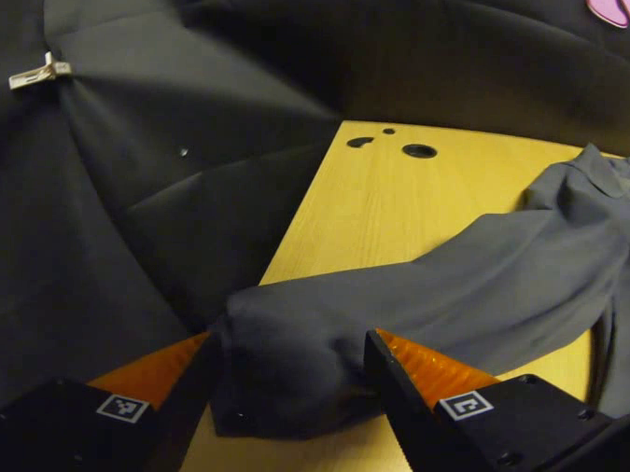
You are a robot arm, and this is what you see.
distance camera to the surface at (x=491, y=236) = 22.1 cm.
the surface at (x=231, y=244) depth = 54.5 cm.
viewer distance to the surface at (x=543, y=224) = 21.5 cm.
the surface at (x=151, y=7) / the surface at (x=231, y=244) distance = 50.2 cm.
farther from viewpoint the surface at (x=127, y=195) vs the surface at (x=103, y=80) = The surface at (x=127, y=195).
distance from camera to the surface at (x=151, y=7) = 27.4 cm.
